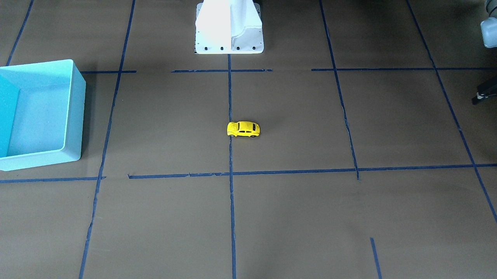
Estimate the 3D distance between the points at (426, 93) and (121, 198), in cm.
110.6
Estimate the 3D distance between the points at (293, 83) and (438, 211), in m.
0.617
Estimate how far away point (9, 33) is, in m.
1.015
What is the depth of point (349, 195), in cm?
81.9
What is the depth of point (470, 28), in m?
1.139
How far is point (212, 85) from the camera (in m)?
0.964
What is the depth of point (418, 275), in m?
0.739
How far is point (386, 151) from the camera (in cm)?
88.7
